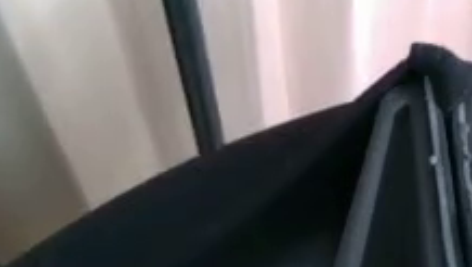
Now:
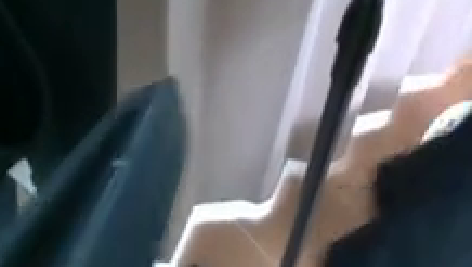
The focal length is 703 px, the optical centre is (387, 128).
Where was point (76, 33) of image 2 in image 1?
out of view
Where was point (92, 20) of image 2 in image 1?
out of view
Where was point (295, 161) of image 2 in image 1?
out of view
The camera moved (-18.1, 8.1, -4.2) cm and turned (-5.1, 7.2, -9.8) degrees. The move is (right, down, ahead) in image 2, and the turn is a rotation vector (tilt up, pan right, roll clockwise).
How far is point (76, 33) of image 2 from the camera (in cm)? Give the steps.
Match in image 1: out of view, so can't triangulate
Estimated depth ~ 49.2 cm
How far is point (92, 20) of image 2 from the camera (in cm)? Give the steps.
Match in image 1: out of view, so can't triangulate
Estimated depth ~ 50.3 cm
